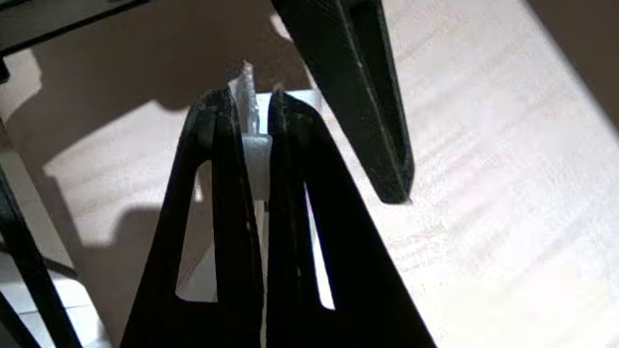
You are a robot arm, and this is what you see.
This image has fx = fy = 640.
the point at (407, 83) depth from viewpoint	26.6 cm
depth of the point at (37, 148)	24.4 cm
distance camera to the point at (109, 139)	24.3 cm
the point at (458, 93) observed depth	26.9 cm
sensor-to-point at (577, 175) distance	27.1 cm
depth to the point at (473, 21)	27.6 cm
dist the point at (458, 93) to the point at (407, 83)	2.1 cm
